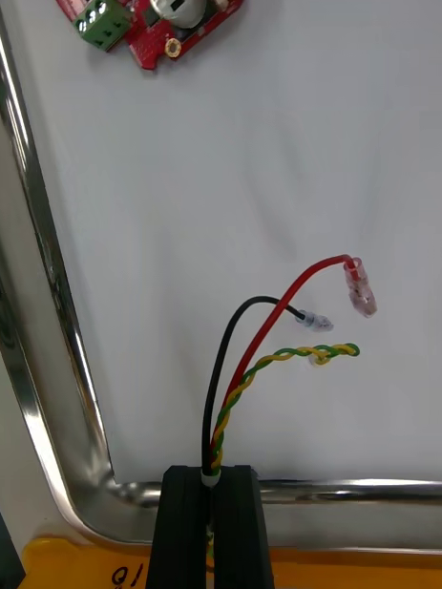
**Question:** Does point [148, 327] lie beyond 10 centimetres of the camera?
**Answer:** Yep.

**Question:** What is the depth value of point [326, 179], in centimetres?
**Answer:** 15.5 centimetres.

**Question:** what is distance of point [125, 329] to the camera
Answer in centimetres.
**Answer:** 18.9 centimetres.

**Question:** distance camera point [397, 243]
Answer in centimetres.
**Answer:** 15.9 centimetres.

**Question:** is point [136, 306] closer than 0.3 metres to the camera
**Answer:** Yep.

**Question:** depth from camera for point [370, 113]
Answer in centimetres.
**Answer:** 14.5 centimetres.

